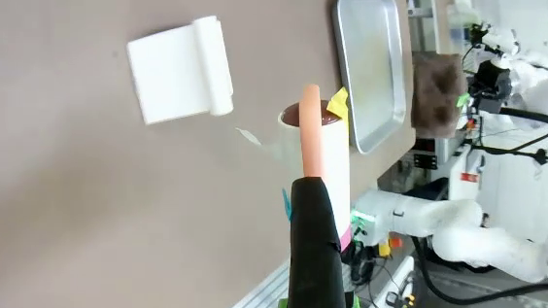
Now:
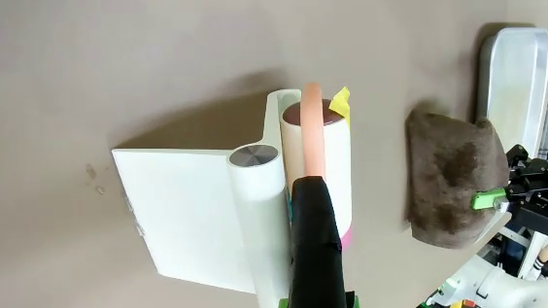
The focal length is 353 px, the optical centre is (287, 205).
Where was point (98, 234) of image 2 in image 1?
[115, 93]
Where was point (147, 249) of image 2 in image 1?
[140, 107]
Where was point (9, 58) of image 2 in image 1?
out of view
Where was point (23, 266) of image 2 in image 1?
[68, 109]
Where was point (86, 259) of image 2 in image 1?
[106, 109]
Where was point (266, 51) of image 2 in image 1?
[198, 4]
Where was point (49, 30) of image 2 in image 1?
out of view
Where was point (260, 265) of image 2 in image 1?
[210, 74]
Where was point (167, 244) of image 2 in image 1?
[155, 95]
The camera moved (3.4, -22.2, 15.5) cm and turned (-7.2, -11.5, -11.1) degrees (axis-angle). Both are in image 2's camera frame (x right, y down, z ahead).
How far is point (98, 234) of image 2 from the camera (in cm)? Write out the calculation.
In image 1: (115, 93)
Lens distortion: too large to triangulate
Depth by eye ≈ 21.2 cm
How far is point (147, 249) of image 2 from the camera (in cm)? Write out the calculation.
In image 1: (140, 107)
Lens distortion: too large to triangulate
Depth by eye ≈ 23.9 cm
